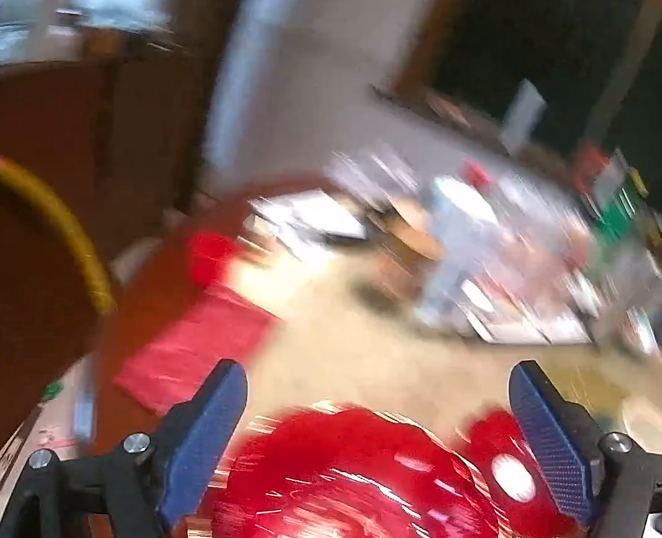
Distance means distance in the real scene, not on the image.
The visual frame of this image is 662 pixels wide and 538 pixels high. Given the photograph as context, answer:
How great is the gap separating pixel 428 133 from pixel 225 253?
1361mm

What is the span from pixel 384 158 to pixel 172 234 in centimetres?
45.1

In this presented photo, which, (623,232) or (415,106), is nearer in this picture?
(623,232)

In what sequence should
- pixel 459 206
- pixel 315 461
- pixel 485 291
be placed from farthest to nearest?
1. pixel 485 291
2. pixel 459 206
3. pixel 315 461

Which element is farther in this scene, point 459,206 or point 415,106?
point 415,106

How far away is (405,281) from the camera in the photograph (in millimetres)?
465

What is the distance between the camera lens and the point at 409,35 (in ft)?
4.465

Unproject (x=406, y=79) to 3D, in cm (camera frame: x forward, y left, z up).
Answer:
(145.3, -30.2, 80.5)

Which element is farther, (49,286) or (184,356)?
(49,286)

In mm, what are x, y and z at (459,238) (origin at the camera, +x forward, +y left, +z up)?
(415, -145, 34)

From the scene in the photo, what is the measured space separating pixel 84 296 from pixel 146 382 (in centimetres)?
91.6

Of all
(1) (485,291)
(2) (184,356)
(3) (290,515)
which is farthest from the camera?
(1) (485,291)

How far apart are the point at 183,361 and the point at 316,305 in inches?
7.42

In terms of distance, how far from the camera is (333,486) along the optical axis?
0.247m

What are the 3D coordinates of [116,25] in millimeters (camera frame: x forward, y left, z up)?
(831, 664, 701)

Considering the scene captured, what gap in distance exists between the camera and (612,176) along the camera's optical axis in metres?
1.355

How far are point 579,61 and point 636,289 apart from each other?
132.4 centimetres

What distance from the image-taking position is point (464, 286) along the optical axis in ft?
1.455

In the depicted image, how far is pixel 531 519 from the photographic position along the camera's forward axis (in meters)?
0.261

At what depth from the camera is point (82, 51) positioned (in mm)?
744

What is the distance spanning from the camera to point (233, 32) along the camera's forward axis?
1340 millimetres

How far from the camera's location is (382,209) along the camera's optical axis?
718mm

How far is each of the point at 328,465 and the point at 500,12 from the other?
179.2 centimetres
